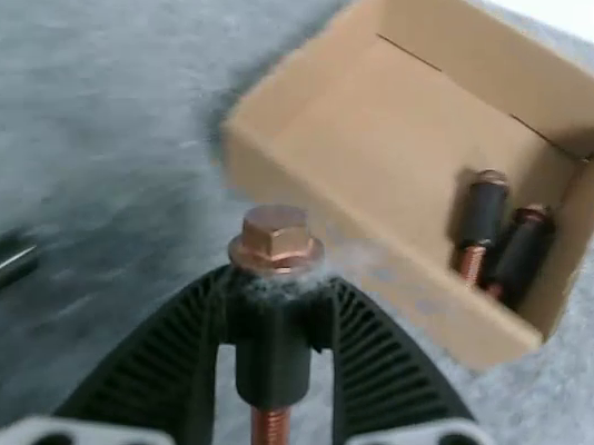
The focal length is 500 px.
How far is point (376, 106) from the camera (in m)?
0.293
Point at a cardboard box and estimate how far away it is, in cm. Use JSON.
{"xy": [402, 140], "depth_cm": 28.3}
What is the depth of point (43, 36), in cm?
28.5
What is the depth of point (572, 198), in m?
0.265
